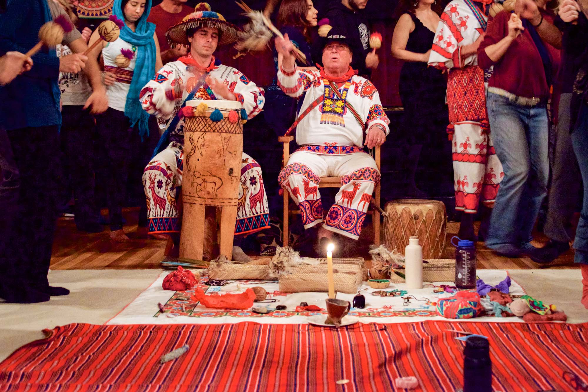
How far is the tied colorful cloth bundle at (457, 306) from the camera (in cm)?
266.6
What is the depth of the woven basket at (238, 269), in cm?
353.1
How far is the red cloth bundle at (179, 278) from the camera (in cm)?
329.7
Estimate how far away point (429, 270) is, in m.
3.424
